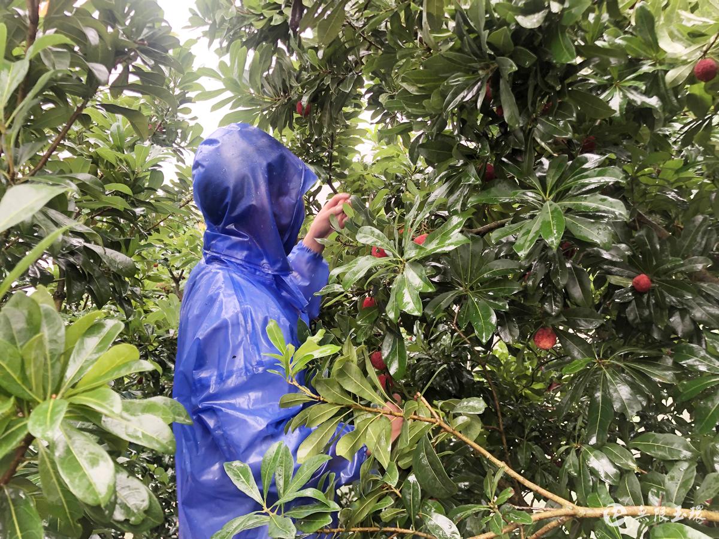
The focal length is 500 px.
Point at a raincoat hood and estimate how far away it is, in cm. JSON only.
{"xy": [251, 195], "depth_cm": 107.3}
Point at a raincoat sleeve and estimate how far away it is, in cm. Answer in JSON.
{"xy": [248, 392], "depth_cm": 90.7}
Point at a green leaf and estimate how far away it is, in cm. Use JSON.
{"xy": [57, 492], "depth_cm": 53.2}
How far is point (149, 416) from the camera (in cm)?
51.5
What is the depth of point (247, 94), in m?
1.218
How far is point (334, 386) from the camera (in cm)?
73.6
